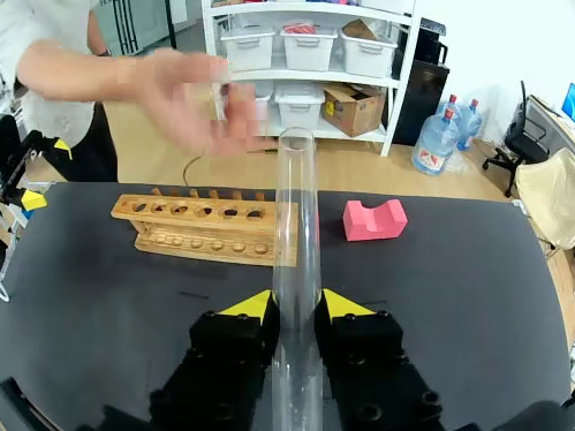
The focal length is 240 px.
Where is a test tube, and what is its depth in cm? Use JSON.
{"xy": [295, 202], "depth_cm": 11.8}
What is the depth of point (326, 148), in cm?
170.8
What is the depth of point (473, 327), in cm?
24.4
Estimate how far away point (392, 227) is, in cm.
32.0
